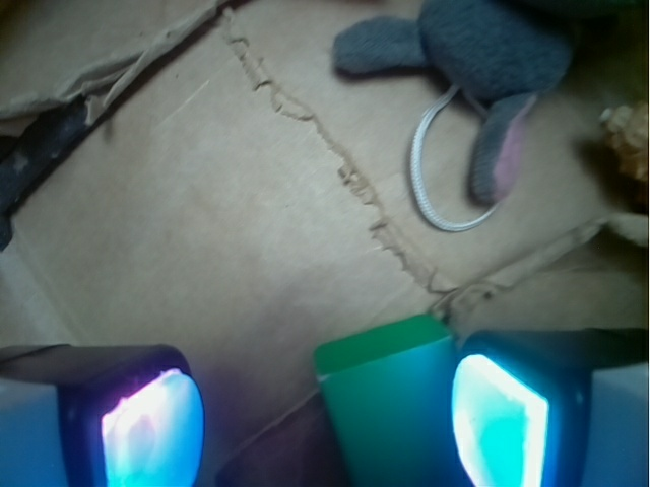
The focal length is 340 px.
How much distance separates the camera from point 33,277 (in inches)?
3.90

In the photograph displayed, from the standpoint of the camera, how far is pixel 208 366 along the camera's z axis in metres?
0.09

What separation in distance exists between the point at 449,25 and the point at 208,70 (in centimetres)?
6.6

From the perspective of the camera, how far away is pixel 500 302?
0.277 feet

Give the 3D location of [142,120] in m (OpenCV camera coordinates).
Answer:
(-0.050, -0.038, 0.097)

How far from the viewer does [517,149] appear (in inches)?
3.22

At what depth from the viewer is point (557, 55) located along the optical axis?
72mm

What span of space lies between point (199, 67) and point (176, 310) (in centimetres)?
7.2

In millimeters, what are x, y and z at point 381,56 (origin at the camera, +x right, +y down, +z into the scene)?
(19, -51, 86)

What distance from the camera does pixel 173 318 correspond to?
0.10m

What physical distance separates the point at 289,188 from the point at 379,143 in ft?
0.09

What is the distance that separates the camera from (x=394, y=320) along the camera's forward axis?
0.09 m

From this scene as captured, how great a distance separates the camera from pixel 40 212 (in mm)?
99

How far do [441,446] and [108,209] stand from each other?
10.8cm

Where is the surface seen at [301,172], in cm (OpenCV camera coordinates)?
(-0.2, -2.1, 9.4)

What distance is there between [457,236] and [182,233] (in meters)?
0.08

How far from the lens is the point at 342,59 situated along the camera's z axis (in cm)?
8.7
